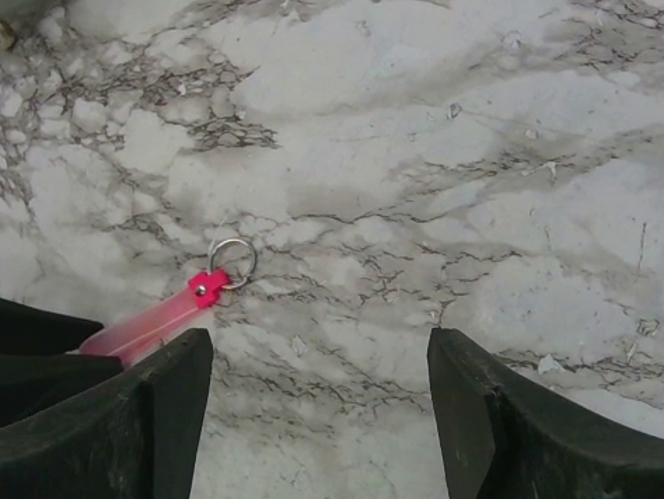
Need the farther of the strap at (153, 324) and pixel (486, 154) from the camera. strap at (153, 324)
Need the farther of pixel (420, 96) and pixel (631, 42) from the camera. pixel (420, 96)
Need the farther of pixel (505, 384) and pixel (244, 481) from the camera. pixel (244, 481)
